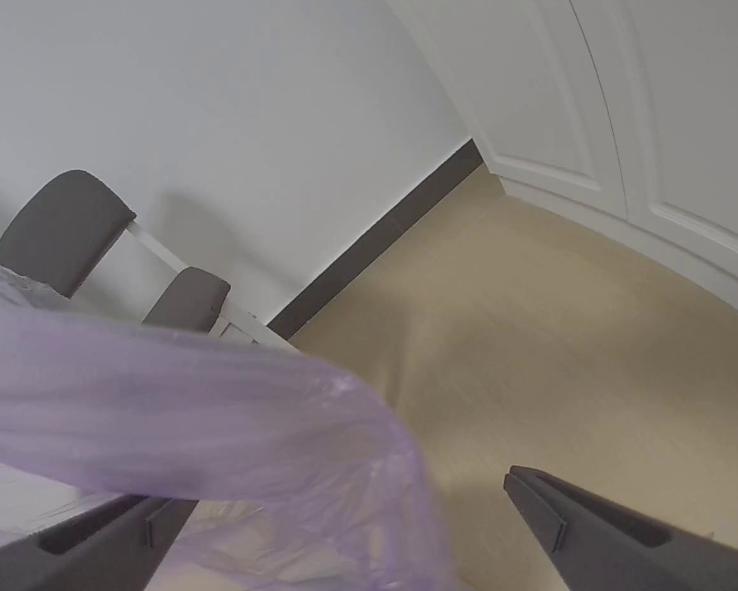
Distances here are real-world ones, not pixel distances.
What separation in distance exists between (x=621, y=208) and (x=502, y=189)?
42.9 centimetres

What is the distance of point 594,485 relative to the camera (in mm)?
361

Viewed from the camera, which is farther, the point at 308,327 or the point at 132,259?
the point at 308,327

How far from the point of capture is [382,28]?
72.4 centimetres

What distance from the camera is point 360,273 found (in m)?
1.035

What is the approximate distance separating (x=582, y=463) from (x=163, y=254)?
2.860 feet

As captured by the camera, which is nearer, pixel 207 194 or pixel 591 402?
pixel 591 402

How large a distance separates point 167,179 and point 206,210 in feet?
0.428

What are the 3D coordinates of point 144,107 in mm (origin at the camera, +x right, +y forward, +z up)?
(-532, 626, 461)

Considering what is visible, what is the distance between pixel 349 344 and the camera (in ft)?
2.843

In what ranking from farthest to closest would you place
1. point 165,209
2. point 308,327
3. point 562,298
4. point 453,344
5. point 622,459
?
1. point 308,327
2. point 165,209
3. point 453,344
4. point 562,298
5. point 622,459

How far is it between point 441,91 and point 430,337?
2.278 feet

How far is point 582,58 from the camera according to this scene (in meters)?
0.325

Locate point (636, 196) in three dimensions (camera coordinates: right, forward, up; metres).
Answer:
(0.417, 0.419, 0.156)

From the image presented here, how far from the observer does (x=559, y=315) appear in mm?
557

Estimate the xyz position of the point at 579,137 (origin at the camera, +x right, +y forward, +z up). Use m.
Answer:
(0.336, 0.445, 0.251)

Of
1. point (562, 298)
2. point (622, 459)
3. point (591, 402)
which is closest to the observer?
point (622, 459)

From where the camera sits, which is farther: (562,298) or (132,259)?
(132,259)

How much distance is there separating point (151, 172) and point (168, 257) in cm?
25.3

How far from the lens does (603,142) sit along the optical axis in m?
0.407

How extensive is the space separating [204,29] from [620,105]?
843 mm

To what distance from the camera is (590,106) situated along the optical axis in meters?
0.379

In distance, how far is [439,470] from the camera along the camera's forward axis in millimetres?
515
